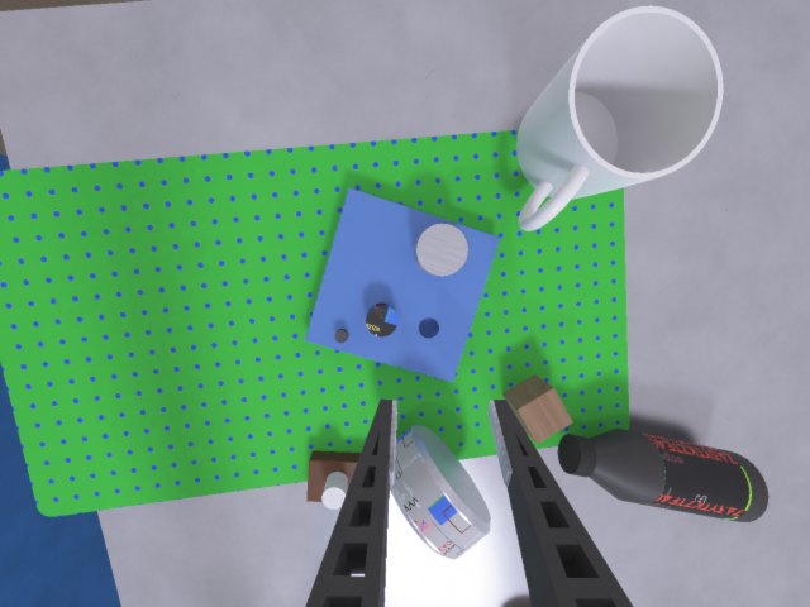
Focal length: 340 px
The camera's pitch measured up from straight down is 8°.
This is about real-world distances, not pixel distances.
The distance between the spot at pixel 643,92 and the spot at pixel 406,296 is 8.5 inches.
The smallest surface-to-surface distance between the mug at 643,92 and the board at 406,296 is 0.7 inches.
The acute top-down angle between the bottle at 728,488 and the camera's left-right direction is 13°.
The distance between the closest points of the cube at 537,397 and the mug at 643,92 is 4.7 inches.
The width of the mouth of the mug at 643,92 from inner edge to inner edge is 3.3 inches.
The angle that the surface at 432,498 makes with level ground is 27°.
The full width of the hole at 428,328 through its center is 0.6 inches.
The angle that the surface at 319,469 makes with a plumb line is 90°.
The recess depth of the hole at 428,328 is 0.5 inches.
